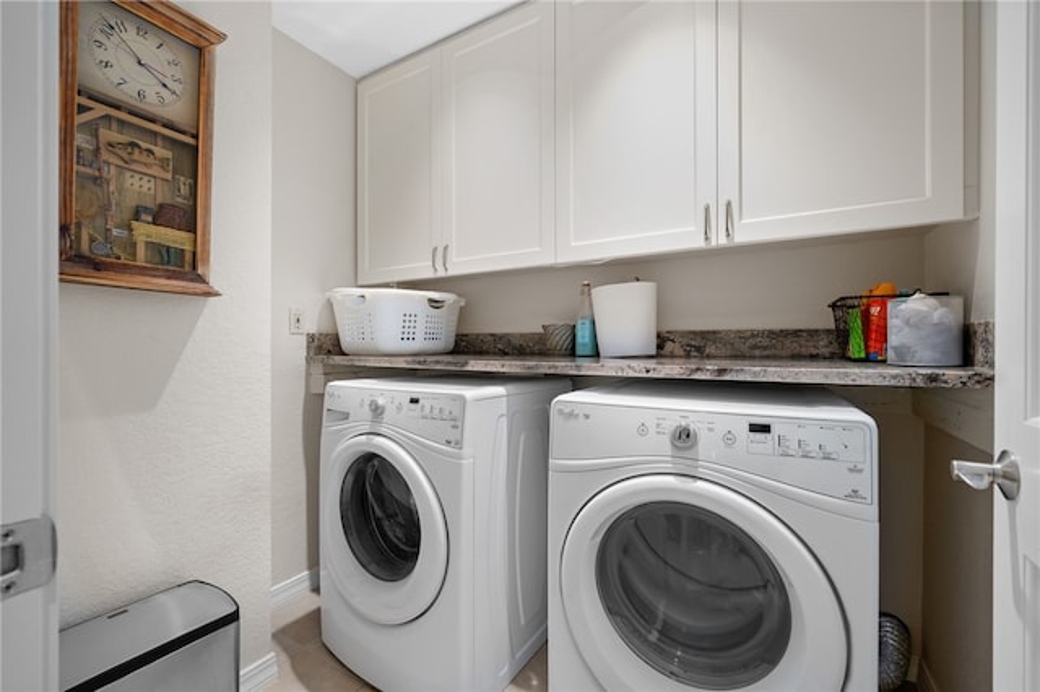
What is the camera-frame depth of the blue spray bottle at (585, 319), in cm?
187.6
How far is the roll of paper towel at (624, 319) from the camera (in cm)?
171.2
